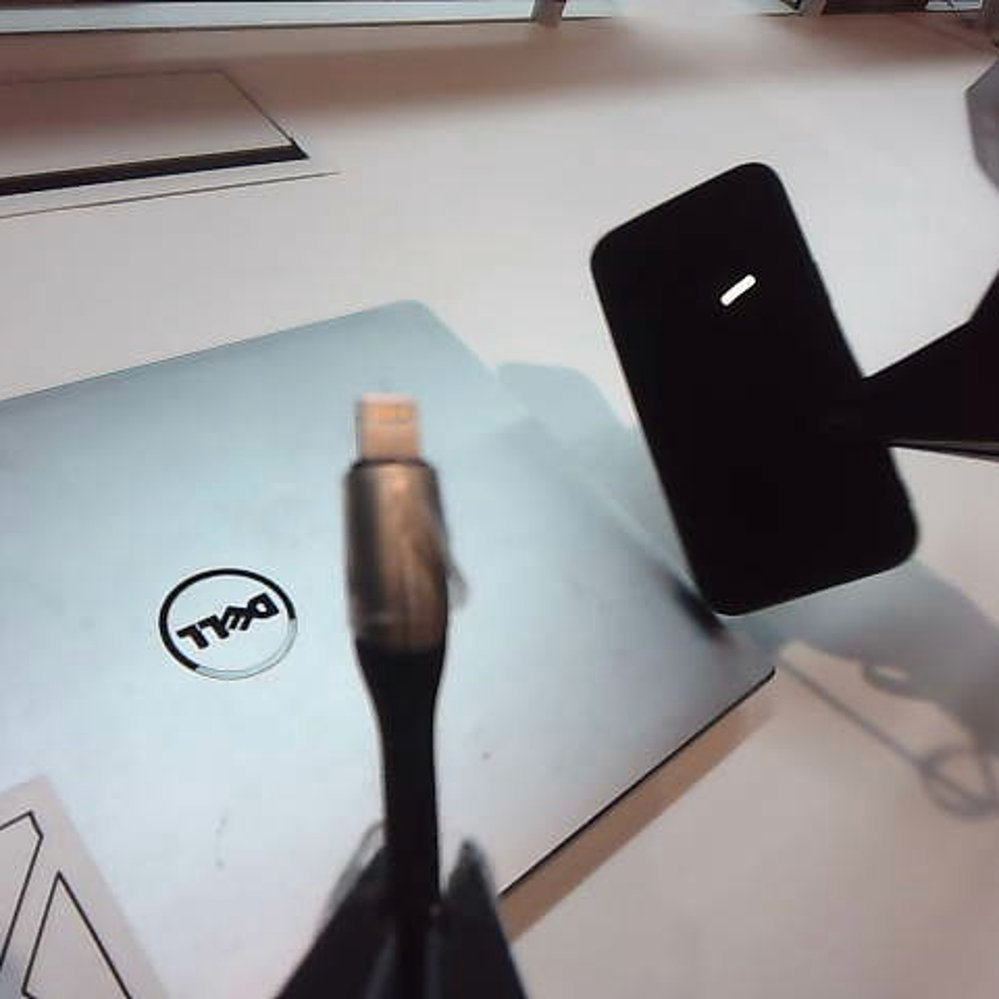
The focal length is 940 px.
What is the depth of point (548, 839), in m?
0.28
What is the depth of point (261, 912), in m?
0.24
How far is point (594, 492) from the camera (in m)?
0.38
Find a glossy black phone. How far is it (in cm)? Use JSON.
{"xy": [789, 504], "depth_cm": 33.6}
